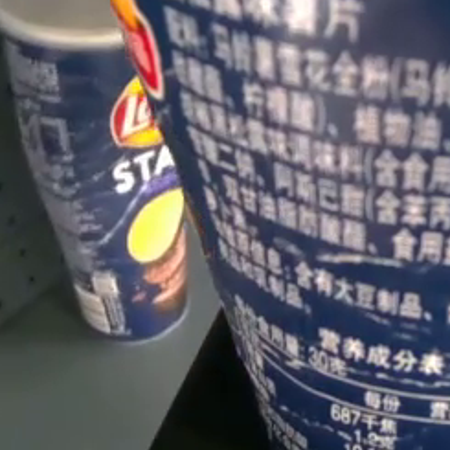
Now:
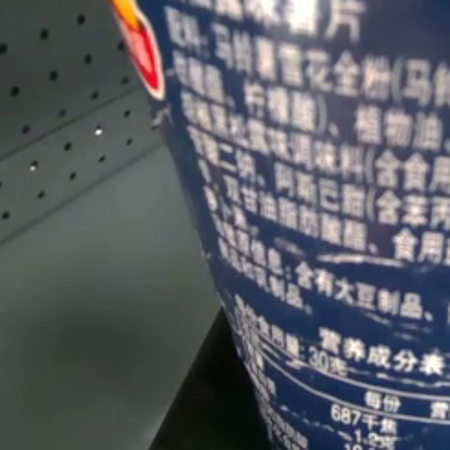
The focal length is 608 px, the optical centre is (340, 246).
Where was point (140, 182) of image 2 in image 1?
hidden
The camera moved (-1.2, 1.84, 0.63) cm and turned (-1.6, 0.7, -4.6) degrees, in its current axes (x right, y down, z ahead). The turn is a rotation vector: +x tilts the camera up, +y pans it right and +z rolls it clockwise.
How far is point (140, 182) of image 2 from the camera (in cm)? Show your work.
In image 1: hidden, so can't triangulate
Estimated depth ≈ 39.7 cm
